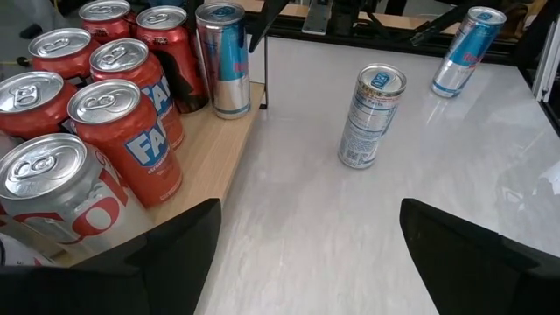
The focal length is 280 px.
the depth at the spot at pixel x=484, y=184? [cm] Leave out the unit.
38.3

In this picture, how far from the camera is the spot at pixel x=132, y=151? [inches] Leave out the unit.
9.0

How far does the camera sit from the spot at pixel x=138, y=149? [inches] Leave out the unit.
9.1

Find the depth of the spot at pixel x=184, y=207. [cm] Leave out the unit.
29.9

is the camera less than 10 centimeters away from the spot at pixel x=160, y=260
Yes

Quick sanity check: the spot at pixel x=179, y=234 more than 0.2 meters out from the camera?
No

